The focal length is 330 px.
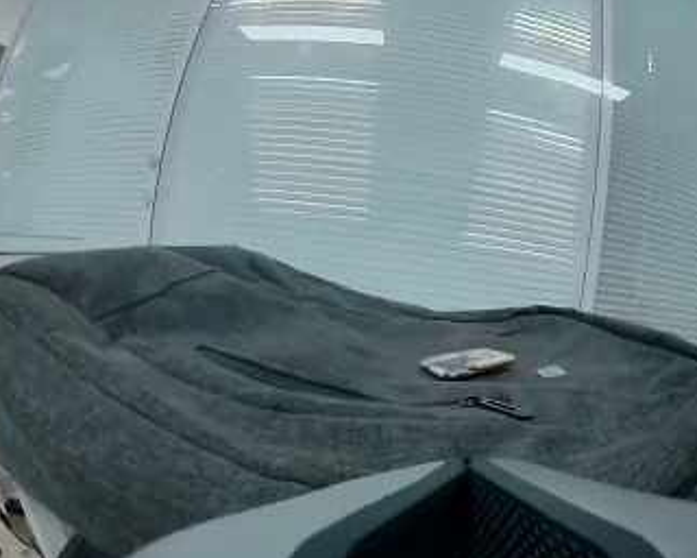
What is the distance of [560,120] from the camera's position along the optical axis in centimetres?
67.2

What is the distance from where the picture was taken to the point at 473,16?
70.9 centimetres

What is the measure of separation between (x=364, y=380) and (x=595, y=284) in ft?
2.465

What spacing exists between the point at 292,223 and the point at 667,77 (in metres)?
1.163

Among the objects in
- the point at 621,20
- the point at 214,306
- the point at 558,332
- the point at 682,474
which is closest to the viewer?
the point at 682,474

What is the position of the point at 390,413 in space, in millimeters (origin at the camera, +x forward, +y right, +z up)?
(140, 16, -59)

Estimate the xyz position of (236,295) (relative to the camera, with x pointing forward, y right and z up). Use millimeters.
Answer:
(236, -77, -11)

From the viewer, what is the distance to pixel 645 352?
17.3 centimetres

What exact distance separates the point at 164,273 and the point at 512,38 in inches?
37.35

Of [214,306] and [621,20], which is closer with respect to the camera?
[214,306]

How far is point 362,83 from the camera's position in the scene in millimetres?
769

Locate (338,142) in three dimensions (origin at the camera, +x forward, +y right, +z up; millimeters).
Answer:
(784, -34, 323)

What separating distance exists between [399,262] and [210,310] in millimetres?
597

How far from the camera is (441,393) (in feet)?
0.579

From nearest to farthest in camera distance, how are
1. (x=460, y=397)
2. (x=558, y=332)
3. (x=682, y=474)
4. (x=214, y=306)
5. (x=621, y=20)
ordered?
(x=682, y=474) → (x=460, y=397) → (x=214, y=306) → (x=558, y=332) → (x=621, y=20)

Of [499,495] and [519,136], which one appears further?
[519,136]

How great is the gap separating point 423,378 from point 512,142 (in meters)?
0.723

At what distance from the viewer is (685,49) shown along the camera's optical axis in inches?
22.20

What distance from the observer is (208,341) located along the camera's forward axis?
7.09 inches

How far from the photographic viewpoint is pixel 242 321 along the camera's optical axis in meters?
0.214

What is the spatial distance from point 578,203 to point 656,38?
2.220ft

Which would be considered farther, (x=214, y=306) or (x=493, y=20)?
(x=493, y=20)

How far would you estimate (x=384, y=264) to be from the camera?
772 mm
